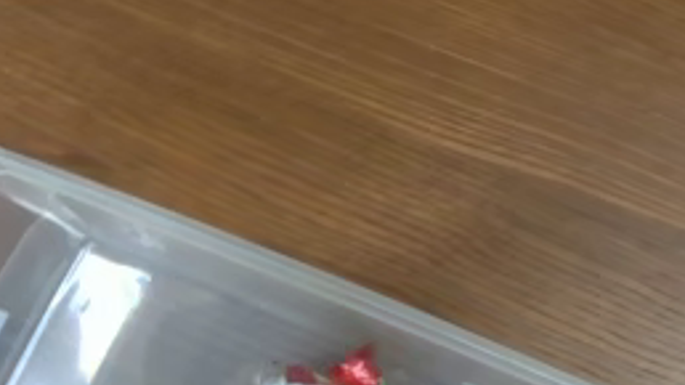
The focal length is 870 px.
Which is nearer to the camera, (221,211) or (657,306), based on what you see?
(657,306)

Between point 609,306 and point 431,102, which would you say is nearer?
point 609,306

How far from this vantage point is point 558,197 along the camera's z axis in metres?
0.415

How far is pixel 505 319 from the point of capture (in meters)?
0.401

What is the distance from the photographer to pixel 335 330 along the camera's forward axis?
1.230 feet

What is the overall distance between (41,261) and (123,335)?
0.160 feet

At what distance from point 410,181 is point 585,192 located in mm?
87

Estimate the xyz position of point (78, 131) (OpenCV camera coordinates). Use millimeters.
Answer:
(-129, -30, 473)

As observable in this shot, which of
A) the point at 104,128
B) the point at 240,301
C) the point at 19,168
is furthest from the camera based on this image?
the point at 104,128

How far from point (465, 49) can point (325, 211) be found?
11.1 cm

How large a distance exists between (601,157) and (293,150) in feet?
0.506

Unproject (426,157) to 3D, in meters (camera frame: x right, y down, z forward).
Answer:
(0.043, -0.017, 0.434)

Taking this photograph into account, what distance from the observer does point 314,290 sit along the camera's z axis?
324mm

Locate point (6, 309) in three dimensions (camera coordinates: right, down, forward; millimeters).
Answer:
(-144, 53, 414)

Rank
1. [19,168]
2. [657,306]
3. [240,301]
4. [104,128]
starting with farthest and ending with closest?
[104,128] > [240,301] > [657,306] > [19,168]

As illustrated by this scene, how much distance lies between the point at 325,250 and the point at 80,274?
0.374 ft

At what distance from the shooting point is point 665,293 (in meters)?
0.390

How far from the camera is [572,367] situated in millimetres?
387

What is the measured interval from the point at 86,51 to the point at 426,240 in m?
0.206

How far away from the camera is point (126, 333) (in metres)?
0.426

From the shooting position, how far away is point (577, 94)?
0.430m

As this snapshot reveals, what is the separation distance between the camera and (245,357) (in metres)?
0.411

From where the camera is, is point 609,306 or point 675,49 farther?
point 675,49
